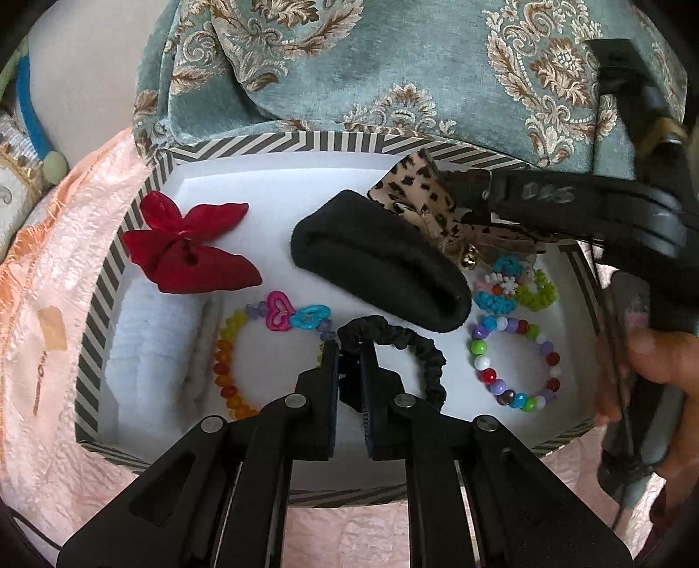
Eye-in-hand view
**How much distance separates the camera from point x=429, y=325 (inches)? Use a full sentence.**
Along the camera's viewing axis, point x=429, y=325 is 5.3 inches out.

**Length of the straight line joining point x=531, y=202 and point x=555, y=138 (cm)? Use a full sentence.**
Going straight from point x=531, y=202 to point x=555, y=138 covers 24.5 centimetres.

